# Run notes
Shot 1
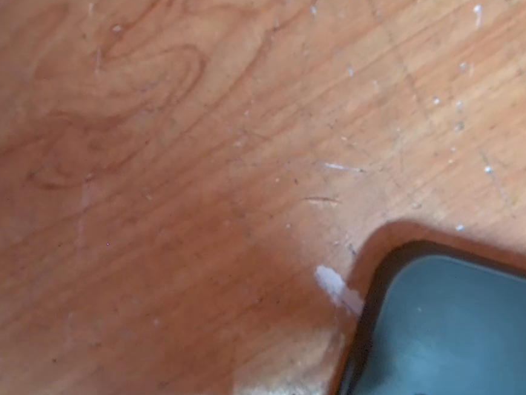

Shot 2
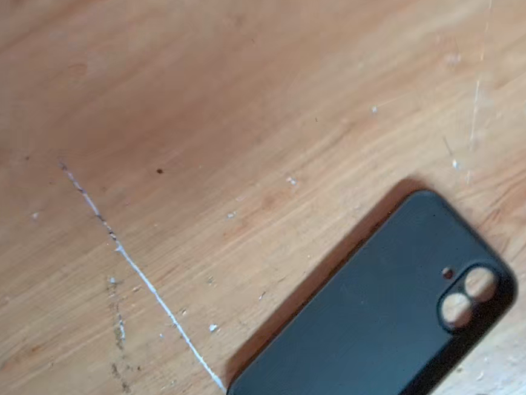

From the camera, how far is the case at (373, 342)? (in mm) 210 millimetres
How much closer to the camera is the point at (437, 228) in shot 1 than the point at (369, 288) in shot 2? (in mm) 108 millimetres
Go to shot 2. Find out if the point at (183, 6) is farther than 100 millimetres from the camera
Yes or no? yes
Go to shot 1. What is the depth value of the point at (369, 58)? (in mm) 95 millimetres
